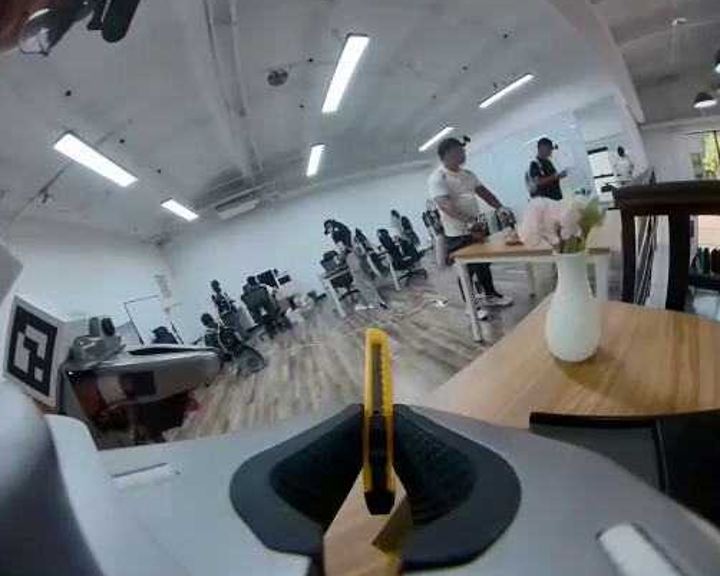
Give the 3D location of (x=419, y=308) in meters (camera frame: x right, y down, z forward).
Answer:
(0.749, 0.263, 2.661)

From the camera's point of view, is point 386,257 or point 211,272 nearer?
point 386,257

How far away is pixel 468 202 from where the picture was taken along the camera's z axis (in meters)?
1.593

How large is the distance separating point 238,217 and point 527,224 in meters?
5.520

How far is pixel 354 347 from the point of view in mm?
2360

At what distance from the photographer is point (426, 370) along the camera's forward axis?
60.10 inches

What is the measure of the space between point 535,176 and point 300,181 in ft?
15.002

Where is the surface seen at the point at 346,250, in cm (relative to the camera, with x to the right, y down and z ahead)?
(-19.9, -54.6, 310.8)

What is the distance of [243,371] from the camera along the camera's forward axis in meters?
2.904

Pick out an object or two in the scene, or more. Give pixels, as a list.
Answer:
- slim yellow utility knife (376,411)

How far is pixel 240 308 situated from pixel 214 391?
2.689 m

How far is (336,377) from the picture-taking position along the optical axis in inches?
76.30

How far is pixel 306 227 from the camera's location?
501.6 cm

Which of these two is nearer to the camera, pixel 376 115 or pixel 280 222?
pixel 376 115

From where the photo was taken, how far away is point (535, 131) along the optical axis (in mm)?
3013

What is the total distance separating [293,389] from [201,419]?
1267 mm

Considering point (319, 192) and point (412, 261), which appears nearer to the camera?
point (412, 261)

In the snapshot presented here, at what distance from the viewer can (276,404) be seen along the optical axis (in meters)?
1.850
